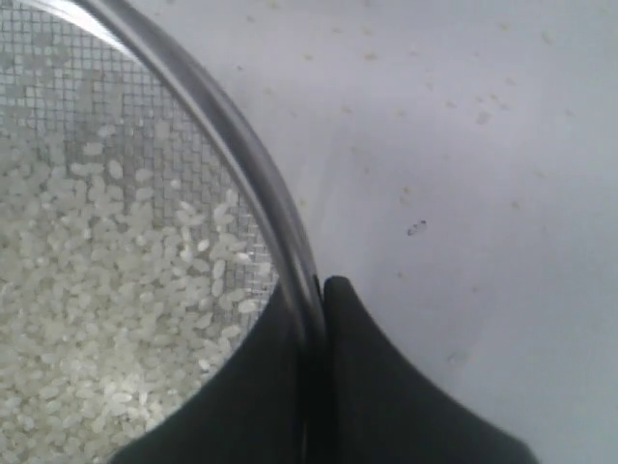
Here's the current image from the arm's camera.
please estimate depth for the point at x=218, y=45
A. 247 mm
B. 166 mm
B. 166 mm
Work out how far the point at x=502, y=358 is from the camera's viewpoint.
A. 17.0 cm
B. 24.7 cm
A. 17.0 cm
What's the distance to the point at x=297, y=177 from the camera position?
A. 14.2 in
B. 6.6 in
B. 6.6 in
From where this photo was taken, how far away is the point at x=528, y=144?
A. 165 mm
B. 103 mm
A. 165 mm
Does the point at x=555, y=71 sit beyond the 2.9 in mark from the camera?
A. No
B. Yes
B. Yes
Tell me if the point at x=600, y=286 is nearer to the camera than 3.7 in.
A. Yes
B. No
B. No
